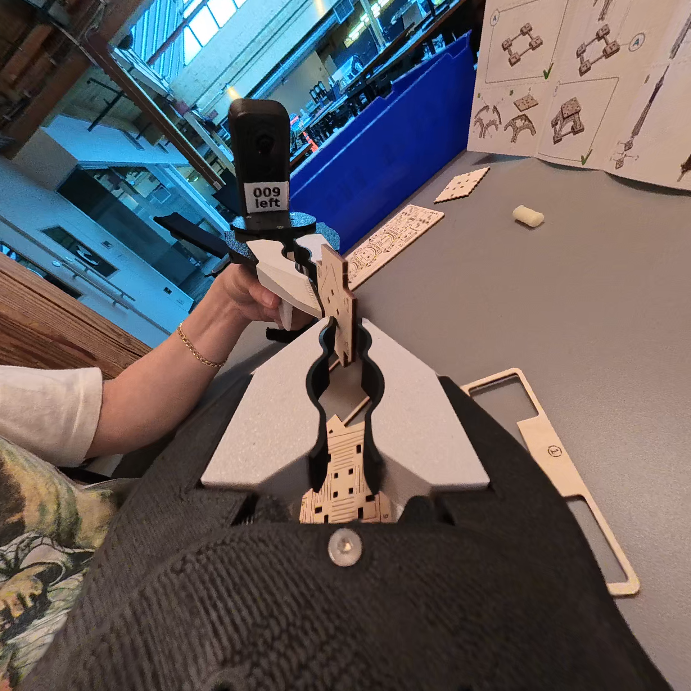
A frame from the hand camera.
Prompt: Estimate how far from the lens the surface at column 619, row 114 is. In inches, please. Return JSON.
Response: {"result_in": 7.8}

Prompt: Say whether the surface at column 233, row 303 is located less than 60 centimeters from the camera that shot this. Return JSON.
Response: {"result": true}

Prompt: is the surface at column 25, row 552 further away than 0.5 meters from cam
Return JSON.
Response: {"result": false}

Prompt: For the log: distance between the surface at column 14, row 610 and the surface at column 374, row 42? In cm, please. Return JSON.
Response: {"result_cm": 696.7}

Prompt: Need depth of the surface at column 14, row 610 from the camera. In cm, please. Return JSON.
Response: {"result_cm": 20.6}

